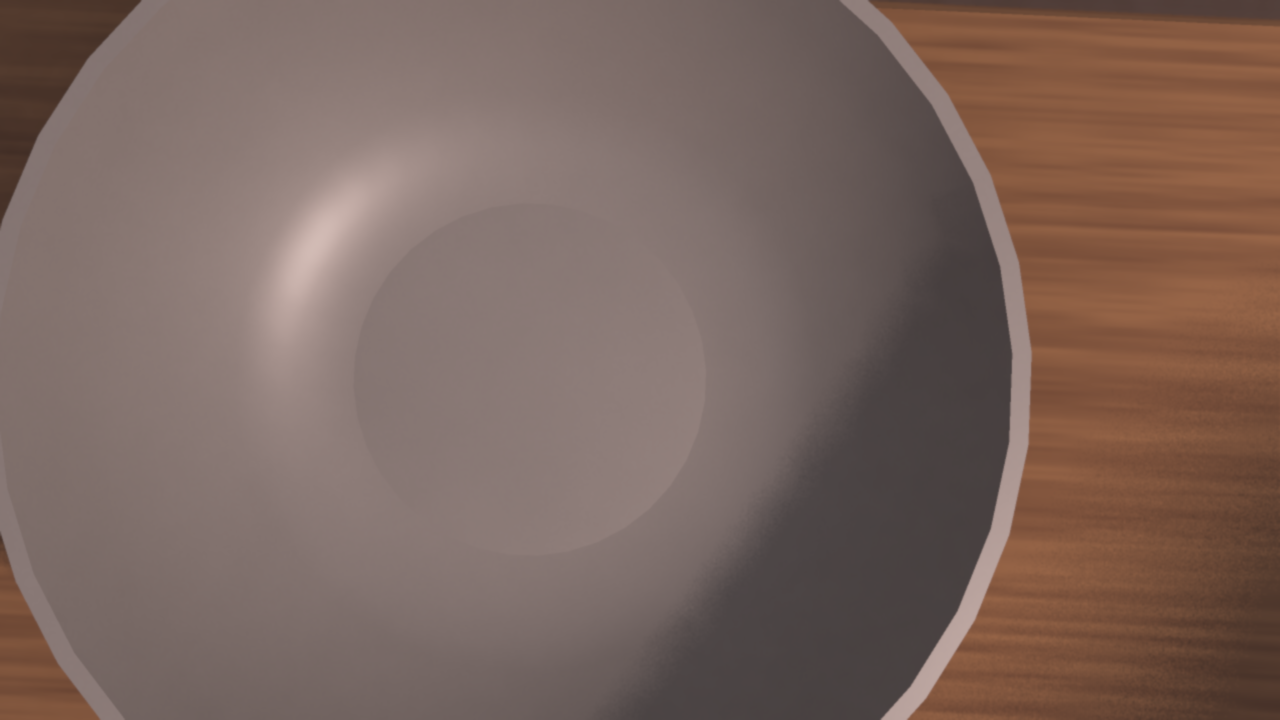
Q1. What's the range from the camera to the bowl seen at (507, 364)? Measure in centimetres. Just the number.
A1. 24.8

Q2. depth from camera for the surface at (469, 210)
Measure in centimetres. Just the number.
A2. 24.9

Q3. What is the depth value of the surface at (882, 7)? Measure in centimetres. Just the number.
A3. 25.4

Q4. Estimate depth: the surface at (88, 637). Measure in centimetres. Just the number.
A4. 20.4

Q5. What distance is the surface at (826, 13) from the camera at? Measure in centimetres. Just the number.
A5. 20.7

